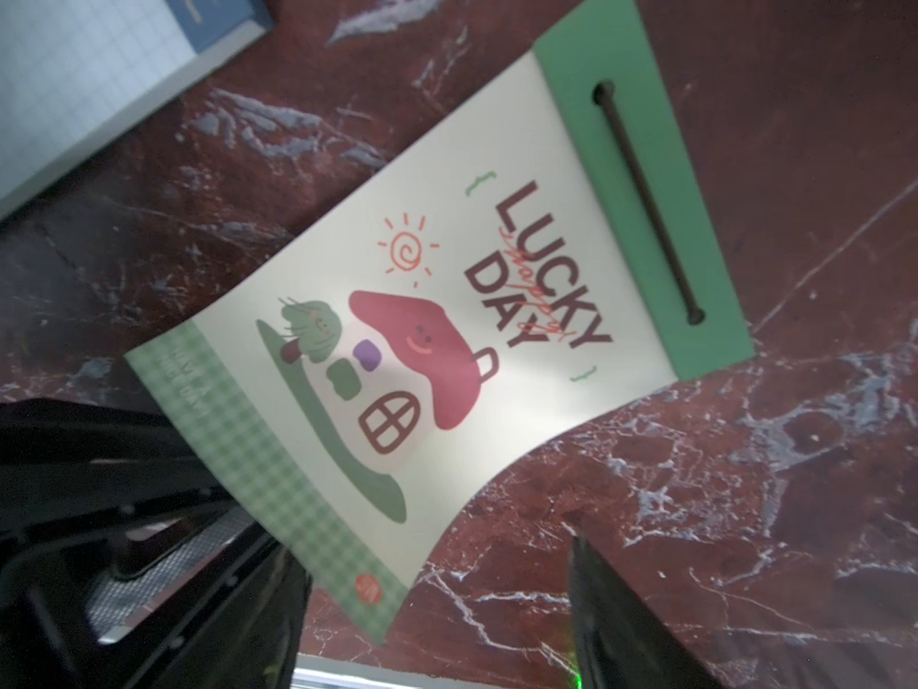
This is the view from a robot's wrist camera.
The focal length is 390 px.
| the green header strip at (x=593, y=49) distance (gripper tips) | 4.4 inches |
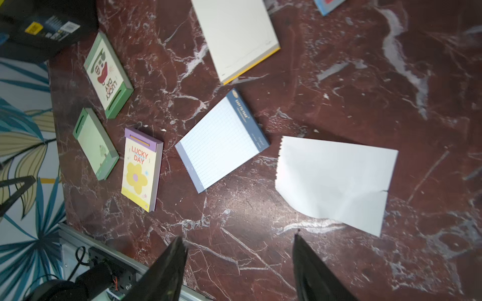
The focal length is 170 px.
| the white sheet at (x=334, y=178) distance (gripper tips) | 6.1 inches |
